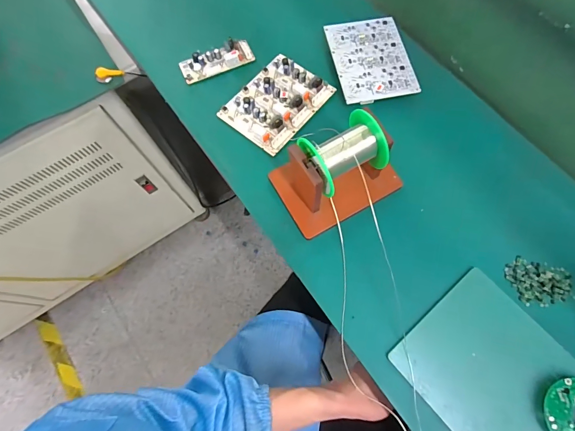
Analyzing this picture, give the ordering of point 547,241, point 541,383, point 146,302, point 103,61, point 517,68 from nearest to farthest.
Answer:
point 541,383 → point 547,241 → point 517,68 → point 103,61 → point 146,302

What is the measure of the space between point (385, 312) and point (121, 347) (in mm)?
981

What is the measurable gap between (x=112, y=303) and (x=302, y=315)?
2.635ft

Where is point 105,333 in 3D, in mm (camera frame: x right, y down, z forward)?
(-573, 375, 1067)

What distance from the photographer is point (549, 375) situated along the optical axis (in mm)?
320

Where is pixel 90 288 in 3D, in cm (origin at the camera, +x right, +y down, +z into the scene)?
(-63.6, 23.5, 109.4)

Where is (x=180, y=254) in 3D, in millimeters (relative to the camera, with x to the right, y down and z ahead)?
(-372, 135, 1164)

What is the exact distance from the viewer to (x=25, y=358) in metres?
1.044

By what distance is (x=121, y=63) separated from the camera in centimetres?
54.0

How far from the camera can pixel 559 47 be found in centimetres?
46.1

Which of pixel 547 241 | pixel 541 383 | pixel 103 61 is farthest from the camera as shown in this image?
pixel 103 61

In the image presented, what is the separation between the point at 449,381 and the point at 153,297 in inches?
39.18

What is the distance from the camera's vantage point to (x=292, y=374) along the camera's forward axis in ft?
1.644

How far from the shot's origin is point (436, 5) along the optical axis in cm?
48.0

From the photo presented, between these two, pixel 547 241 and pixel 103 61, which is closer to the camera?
pixel 547 241

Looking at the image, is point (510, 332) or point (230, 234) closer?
point (510, 332)

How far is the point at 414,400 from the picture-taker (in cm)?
32.1

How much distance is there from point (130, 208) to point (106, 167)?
17.0cm

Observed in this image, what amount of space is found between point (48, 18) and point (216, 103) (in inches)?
15.58

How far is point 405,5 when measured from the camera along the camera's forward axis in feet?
1.586

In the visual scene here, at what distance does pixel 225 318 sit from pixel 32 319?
0.564 metres

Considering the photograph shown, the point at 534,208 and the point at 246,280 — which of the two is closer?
the point at 534,208

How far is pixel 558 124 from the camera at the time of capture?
0.444m
